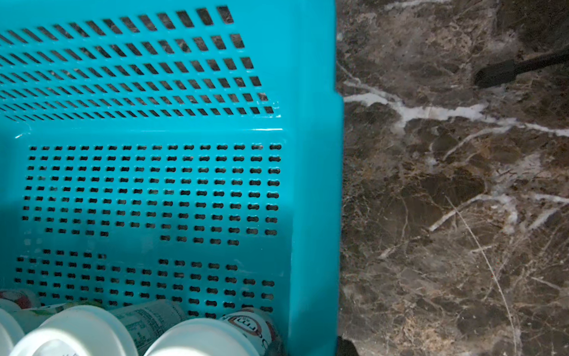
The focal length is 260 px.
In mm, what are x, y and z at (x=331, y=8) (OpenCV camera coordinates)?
(18, -58, 100)

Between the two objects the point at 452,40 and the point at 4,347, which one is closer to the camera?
the point at 4,347

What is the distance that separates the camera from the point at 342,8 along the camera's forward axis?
216mm

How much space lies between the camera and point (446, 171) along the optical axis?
0.573ft

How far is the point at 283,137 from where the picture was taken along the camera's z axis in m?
0.206

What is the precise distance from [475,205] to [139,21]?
0.732ft

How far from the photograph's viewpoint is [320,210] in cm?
8.8

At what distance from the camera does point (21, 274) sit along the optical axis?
24.5 centimetres

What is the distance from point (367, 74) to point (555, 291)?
189mm

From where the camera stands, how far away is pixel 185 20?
143 millimetres

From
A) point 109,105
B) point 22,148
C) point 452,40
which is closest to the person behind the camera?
point 452,40

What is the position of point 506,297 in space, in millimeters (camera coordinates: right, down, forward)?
(148, 74, 151)

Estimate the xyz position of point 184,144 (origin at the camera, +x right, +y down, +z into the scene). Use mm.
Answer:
(-82, -25, 226)

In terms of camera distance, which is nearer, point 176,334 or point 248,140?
point 176,334

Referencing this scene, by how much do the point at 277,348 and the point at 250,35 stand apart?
0.133 metres

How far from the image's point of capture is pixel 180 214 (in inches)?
8.62

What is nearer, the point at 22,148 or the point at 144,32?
the point at 144,32

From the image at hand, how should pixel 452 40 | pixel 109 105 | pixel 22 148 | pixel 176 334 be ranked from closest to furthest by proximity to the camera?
pixel 176 334 < pixel 452 40 < pixel 109 105 < pixel 22 148

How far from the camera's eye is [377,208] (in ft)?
0.600

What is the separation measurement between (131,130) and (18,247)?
0.479ft

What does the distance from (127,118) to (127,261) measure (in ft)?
0.362

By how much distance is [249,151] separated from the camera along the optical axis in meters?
0.211

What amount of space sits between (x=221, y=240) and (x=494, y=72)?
0.221 metres
